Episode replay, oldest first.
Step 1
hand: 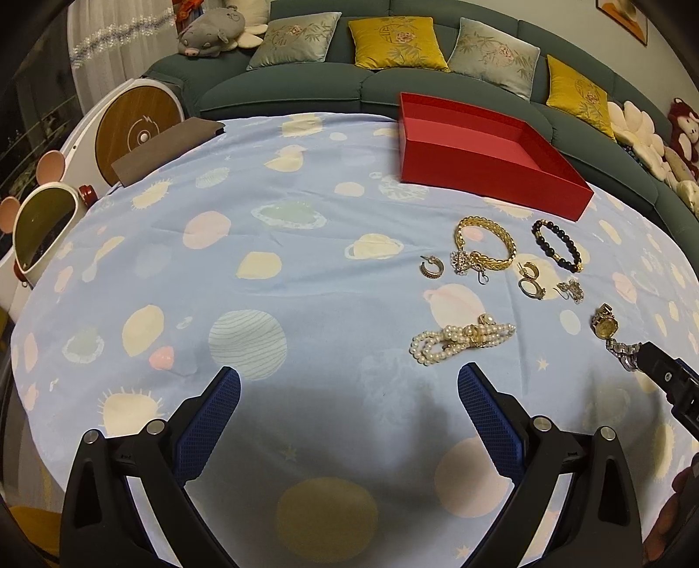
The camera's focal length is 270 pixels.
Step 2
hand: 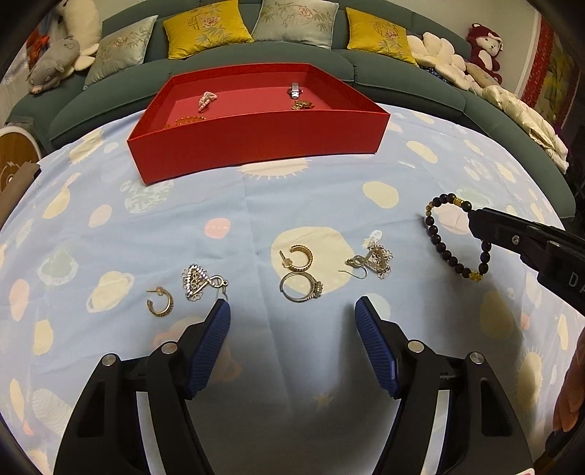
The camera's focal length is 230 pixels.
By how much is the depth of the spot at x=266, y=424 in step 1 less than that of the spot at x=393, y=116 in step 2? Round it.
7 inches.
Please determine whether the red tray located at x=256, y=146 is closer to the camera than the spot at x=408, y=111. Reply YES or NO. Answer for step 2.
YES.
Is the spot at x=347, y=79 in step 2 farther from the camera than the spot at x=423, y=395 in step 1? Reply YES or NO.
YES.
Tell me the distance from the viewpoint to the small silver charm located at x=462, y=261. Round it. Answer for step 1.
8 inches.
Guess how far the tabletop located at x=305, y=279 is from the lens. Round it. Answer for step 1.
7 inches.
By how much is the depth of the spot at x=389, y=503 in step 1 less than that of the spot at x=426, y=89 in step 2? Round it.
24 inches.
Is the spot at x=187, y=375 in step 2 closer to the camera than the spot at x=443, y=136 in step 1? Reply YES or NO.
YES.
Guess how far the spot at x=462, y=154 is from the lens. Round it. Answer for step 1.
9 inches.
